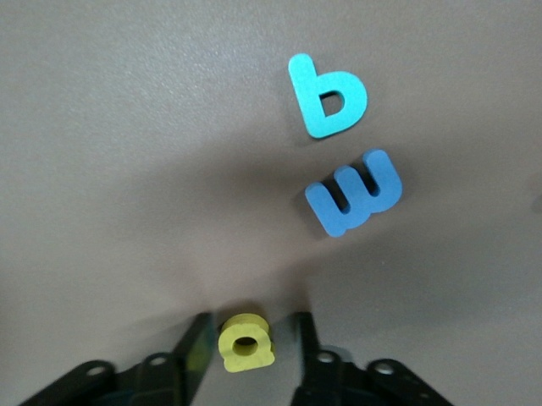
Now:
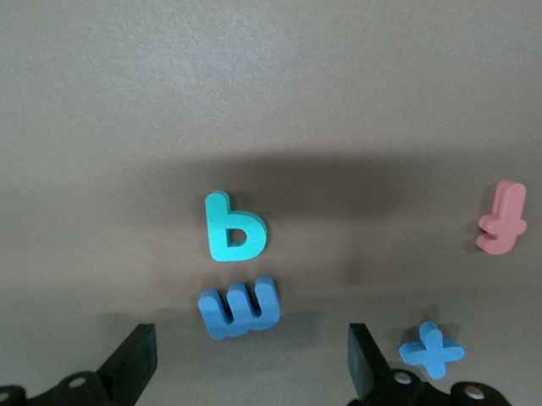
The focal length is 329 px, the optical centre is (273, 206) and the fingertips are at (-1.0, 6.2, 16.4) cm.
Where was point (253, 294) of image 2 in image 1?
[365, 170]
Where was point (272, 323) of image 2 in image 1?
[394, 198]
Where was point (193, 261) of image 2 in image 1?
[286, 153]
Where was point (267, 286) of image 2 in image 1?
[380, 154]
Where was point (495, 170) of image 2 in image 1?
out of view
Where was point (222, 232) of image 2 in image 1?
[315, 100]
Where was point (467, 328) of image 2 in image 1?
out of view
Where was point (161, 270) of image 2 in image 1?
[252, 170]
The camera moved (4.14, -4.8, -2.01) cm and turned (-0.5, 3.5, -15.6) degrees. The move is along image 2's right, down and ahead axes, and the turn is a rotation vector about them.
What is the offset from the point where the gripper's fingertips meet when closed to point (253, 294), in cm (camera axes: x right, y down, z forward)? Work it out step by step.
In image 1: (365, 170)
Lens distortion: small
Without the rotation = (365, 170) rotated by (0.5, -3.5, 15.6) degrees = (350, 191)
Disparity in y = 191 - 294 = -103 px
Pixels from centre = 191 - 206 = -15 px
Depth = (focal length * move down - pixels from centre * move ahead) / disparity = (329 * (-4.8) - (-15) * (-2.01)) / (-103) = (-1579.2 - 30.15) / (-103) = -1609.35 / (-103) = 15.6 cm
Right of the camera = (x - centre x) * depth / focal length = (253 - 273) * 15.6 / 329 = -0.9 cm
Down from the camera = (y - centre y) * depth / focal length = (294 - 206) * 15.6 / 329 = 4.2 cm
From the fingertips = (right, down, depth) - fingertips = (-0.9, 4.2, 15.6) - (-1.0, 6.2, 16.4) = (0.1, -2.0, -0.8) cm
Between the fingers? no
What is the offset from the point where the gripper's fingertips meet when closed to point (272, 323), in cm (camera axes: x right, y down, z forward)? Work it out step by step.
In image 1: (394, 198)
Lens distortion: small
Without the rotation = (394, 198) rotated by (0.5, -3.5, 15.6) degrees = (370, 225)
Disparity in x = 370 - 272 = 98 px
Pixels from centre = 370 - 273 = 97 px
Depth = (focal length * move right - pixels from centre * move ahead) / disparity = (329 * 4.14 - 97 * (-2.01)) / 98 = (1362.06 - (-194.97)) / 98 = 1557.03 / 98 = 15.9 cm
Right of the camera = (x - centre x) * depth / focal length = (272 - 273) * 15.9 / 329 = 0.0 cm
Down from the camera = (y - centre y) * depth / focal length = (323 - 206) * 15.9 / 329 = 5.7 cm
From the fingertips = (right, down, depth) - fingertips = (0.0, 5.7, 15.9) - (-1.0, 6.2, 16.4) = (1.0, -0.5, -0.5) cm
Between the fingers? yes
